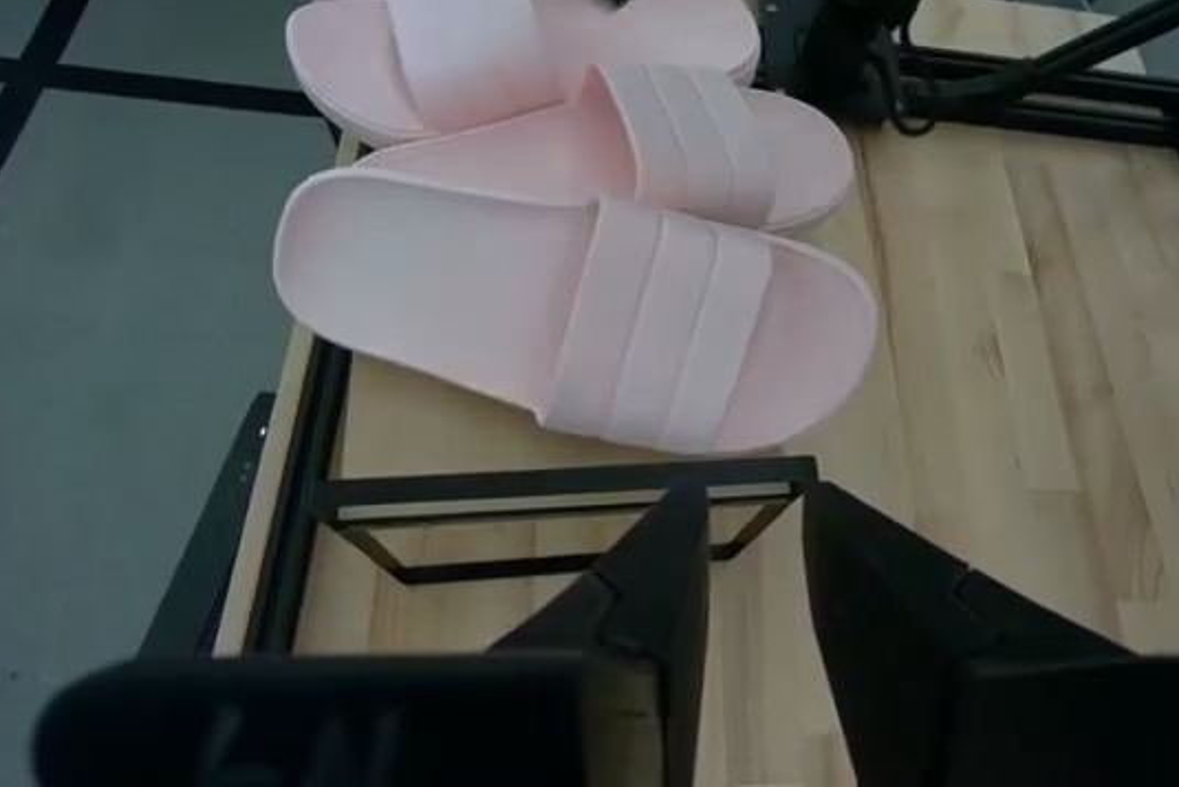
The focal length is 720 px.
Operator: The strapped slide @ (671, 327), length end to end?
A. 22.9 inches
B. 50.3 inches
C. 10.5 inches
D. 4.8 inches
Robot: C
